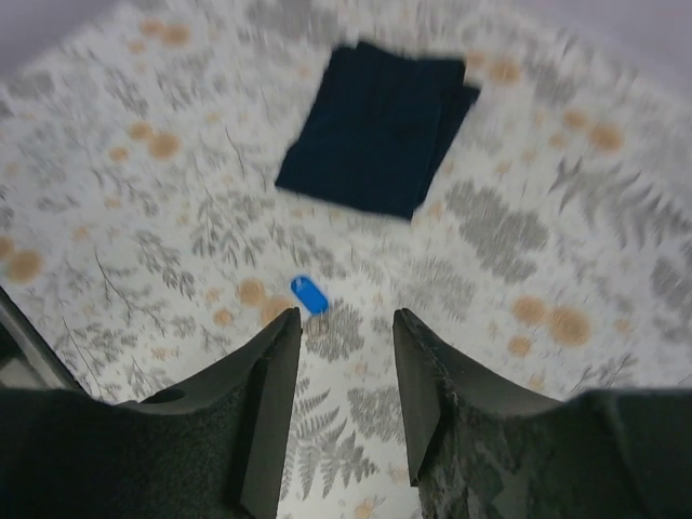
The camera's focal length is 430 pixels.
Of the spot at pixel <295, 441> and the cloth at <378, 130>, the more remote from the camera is the cloth at <378, 130>.
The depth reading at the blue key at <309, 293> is 16.9 inches.
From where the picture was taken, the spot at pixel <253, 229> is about 18.3 inches away.
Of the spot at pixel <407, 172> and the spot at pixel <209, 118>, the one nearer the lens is the spot at pixel <407, 172>.
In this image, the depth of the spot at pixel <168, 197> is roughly 19.0 inches.
